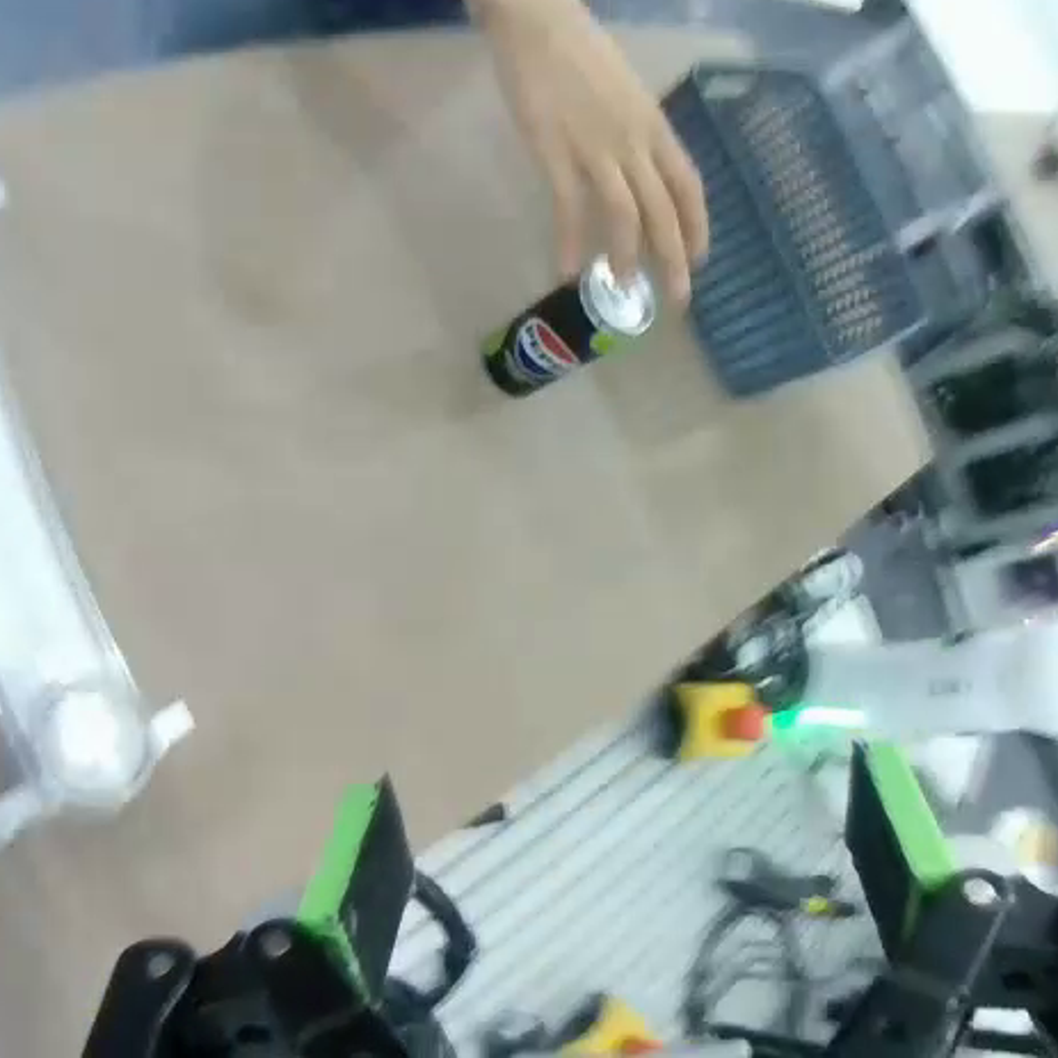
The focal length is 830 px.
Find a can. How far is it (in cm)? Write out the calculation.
Pixel: (570, 339)
Edge pixels: (545, 294), (593, 361)
Apparent size = sqrt((593 - 545)^2 + (361 - 294)^2) = 82 px
Physical size: about 5.5 cm
Distance from the camera = focal length * physical size / apparent size = 830 * 5.5 / 82 = 55.7 cm
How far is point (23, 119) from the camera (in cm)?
42.4
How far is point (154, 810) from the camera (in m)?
0.420
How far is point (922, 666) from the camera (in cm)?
82.5
